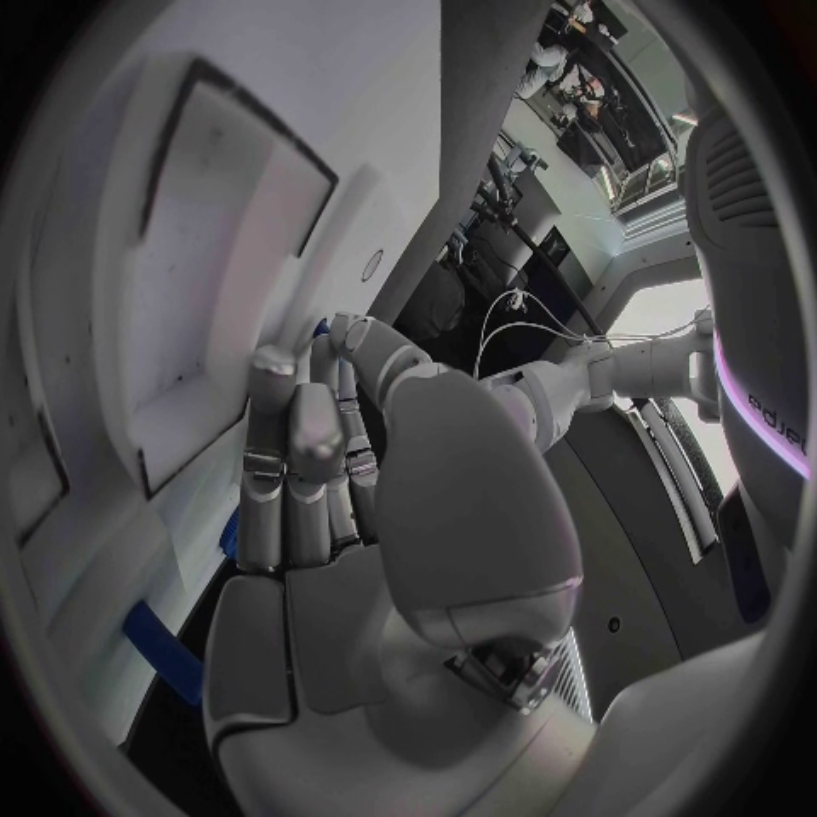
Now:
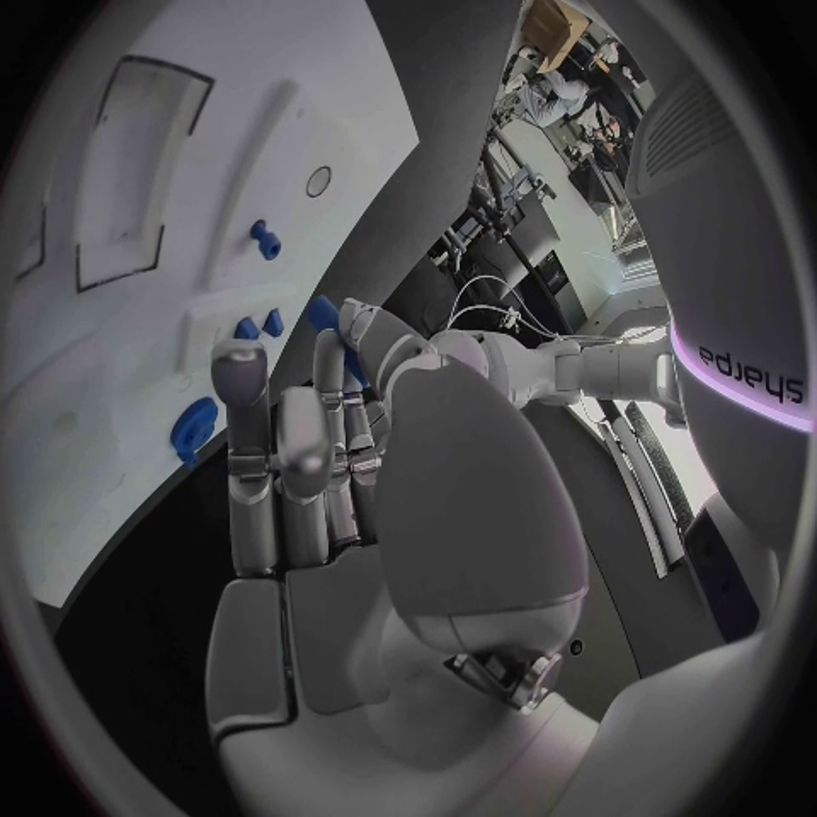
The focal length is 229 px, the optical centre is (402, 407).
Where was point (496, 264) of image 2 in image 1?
[498, 249]
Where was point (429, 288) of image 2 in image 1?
[434, 288]
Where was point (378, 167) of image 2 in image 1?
[405, 212]
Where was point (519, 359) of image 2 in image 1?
[557, 382]
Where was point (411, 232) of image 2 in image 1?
[424, 252]
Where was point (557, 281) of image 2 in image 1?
[558, 250]
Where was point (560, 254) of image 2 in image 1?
[561, 227]
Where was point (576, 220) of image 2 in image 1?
[570, 187]
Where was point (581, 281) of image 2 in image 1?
[582, 248]
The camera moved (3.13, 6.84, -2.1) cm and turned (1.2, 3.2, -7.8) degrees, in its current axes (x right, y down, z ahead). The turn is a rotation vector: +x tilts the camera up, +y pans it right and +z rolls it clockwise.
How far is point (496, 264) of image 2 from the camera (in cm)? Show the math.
Match in image 1: (498, 249)
Lens distortion: too large to triangulate
Estimated depth: about 142.3 cm
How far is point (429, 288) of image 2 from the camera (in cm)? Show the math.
Match in image 1: (434, 288)
Lens distortion: too large to triangulate
Estimated depth: about 134.4 cm
